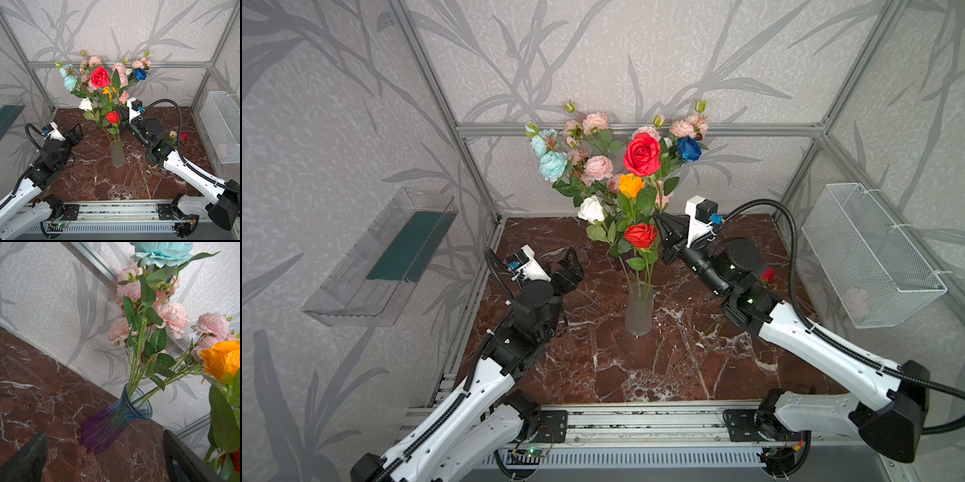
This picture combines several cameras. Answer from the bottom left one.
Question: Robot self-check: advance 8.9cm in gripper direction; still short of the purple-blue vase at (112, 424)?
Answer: Yes

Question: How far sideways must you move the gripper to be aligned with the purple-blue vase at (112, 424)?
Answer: I'd say 1.0in to the right.

